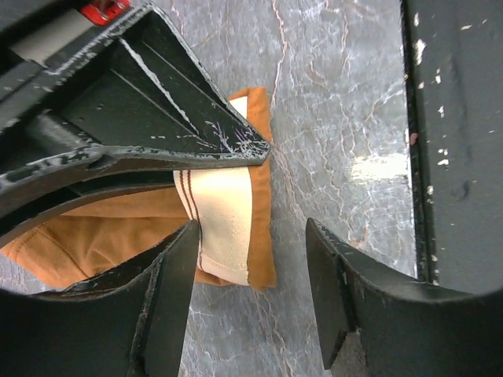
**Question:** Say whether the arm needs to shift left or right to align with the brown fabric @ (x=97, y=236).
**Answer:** Confirmed: left.

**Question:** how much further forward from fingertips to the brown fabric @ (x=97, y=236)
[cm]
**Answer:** The brown fabric @ (x=97, y=236): 1.7 cm.

